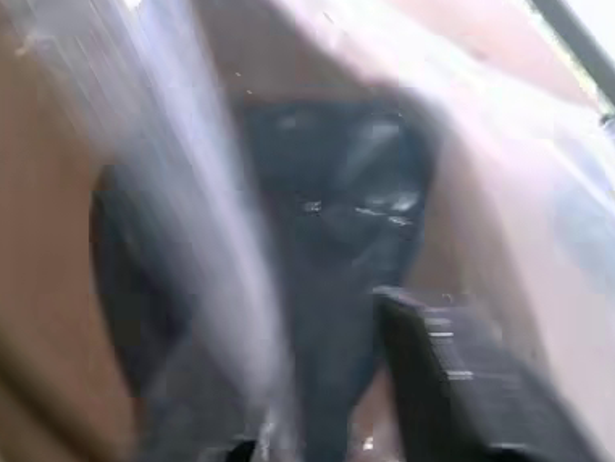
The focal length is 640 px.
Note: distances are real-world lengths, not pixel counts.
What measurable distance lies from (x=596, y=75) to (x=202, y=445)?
0.76 metres

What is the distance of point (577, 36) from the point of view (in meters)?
0.72

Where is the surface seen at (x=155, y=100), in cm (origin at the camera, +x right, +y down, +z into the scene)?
(-3.8, -3.3, 16.2)

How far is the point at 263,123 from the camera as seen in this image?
17.4 centimetres

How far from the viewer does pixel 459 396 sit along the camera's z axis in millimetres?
74

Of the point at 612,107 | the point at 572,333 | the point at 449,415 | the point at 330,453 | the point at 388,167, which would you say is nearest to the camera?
the point at 449,415

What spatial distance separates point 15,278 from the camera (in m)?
0.13

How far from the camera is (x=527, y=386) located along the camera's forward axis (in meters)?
0.08

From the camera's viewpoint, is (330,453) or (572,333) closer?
(330,453)

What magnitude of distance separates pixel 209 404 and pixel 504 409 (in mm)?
33

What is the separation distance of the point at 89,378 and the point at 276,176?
68 millimetres

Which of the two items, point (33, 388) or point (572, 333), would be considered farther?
point (572, 333)

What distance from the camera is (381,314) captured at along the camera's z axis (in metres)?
0.10

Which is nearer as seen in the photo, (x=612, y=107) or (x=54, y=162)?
(x=54, y=162)

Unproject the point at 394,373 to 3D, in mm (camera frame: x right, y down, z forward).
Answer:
(13, 21, 92)

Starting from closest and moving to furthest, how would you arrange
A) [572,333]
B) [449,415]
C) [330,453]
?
[449,415]
[330,453]
[572,333]

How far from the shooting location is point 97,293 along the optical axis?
0.451 ft

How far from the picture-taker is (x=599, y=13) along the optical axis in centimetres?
70.8

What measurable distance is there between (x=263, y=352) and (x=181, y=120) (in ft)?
0.24

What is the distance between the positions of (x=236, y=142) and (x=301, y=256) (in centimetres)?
3.9

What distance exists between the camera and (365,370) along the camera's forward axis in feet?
0.42

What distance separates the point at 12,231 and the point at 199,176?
43mm

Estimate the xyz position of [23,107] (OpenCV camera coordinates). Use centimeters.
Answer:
(-6.5, -2.8, 14.5)
